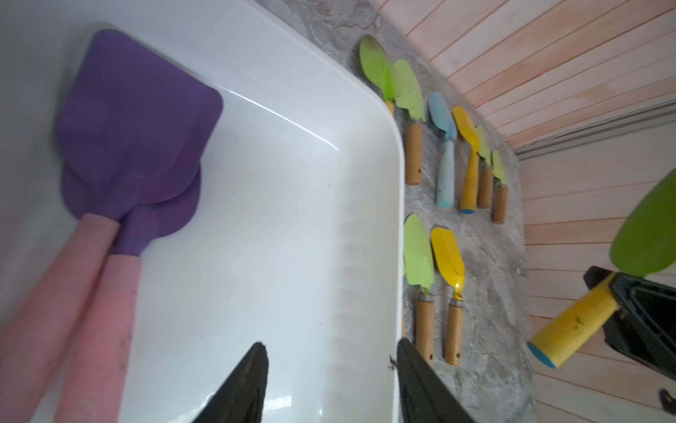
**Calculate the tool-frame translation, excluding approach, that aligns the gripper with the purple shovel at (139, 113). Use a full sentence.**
The gripper should go 4.8 inches to the left and 2.9 inches up.

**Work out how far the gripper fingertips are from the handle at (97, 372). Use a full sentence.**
The distance from the fingertips to the handle at (97, 372) is 4.7 inches.

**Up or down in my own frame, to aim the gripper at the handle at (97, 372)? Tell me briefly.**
Shift down.

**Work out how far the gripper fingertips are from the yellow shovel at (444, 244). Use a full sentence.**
The distance from the fingertips to the yellow shovel at (444, 244) is 12.4 inches.

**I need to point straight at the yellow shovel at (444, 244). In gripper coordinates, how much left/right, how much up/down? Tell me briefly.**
Shift 6.8 inches to the right and 4.3 inches down.

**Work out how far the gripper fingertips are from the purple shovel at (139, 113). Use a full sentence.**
The distance from the fingertips to the purple shovel at (139, 113) is 6.9 inches.

